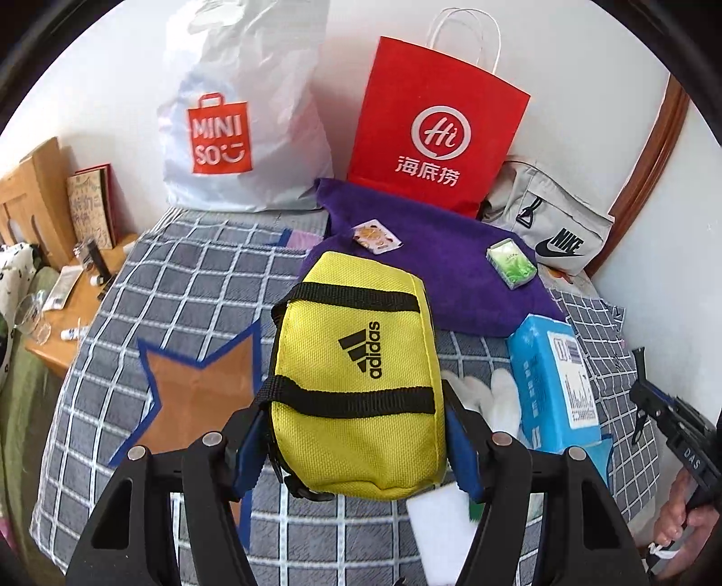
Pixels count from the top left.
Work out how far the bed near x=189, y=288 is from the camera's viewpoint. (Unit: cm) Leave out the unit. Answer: 26.0
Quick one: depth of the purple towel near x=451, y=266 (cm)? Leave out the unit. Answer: 36.8
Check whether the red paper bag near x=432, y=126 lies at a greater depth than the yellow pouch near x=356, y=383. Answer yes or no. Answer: Yes.
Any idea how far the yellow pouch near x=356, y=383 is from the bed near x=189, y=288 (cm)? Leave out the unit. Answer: 24.6
